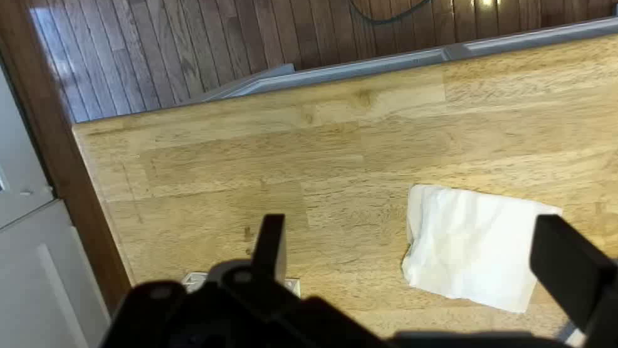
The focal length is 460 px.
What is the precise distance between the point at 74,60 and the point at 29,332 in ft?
2.832

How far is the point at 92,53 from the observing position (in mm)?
1425

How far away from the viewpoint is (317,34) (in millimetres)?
1255

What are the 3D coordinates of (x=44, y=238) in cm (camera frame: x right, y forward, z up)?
(-88.2, 156.5, -21.6)

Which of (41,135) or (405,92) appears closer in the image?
(405,92)

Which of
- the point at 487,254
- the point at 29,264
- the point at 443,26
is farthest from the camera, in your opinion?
the point at 29,264

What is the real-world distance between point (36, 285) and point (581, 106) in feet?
5.332

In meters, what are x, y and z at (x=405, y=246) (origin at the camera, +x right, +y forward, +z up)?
(0.119, 0.563, -0.090)

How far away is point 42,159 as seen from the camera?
1618mm

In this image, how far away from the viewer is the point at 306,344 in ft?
0.280

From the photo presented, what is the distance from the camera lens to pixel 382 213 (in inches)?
21.80

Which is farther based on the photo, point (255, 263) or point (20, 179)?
point (20, 179)

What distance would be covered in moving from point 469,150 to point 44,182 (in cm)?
154.9

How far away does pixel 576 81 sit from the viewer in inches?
17.21

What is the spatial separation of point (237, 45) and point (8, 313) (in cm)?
105.6

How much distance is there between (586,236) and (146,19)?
1264 mm

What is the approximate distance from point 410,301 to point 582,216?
22.6cm

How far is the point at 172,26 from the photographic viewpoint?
1.340 meters

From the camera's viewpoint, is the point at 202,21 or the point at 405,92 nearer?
the point at 405,92

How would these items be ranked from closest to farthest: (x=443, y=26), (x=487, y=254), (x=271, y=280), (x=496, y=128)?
1. (x=271, y=280)
2. (x=496, y=128)
3. (x=487, y=254)
4. (x=443, y=26)

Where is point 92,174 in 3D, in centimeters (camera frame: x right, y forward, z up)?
(-26.7, 57.7, 0.0)

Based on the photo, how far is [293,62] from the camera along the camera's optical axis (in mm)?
1296

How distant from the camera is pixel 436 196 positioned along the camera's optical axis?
0.523 meters
